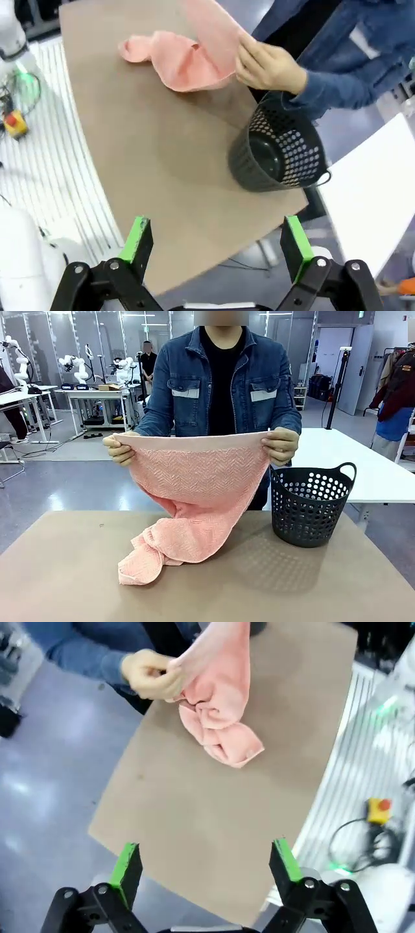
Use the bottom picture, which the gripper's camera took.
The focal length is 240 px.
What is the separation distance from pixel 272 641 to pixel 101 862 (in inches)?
70.40

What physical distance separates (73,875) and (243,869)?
1.69 meters

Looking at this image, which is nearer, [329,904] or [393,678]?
[329,904]

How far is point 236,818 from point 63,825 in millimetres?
1748

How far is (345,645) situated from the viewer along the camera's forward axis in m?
0.70

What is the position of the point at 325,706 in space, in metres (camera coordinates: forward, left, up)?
(0.661, -0.377, 0.238)

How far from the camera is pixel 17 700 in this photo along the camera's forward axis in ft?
7.57

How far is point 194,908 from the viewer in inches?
57.32

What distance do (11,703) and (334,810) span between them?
3490mm

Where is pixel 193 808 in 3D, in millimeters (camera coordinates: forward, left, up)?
(668, 40, -77)

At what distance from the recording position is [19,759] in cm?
204.5

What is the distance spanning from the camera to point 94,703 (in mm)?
1956

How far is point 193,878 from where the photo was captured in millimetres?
625

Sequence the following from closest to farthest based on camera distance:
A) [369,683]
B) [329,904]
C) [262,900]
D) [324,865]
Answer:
[329,904] < [262,900] < [324,865] < [369,683]

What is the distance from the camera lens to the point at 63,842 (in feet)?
5.66

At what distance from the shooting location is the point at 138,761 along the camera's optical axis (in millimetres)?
732

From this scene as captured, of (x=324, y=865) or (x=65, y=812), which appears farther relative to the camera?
(x=65, y=812)

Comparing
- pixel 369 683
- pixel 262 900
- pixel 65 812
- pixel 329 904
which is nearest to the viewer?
pixel 329 904

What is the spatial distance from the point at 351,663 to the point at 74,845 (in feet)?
7.06

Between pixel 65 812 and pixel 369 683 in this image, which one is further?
pixel 65 812

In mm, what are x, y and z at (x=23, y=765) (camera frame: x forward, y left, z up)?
(2010, 1992, 170)

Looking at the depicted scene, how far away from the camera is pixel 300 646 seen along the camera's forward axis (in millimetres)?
728

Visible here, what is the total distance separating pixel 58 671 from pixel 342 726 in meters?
2.92
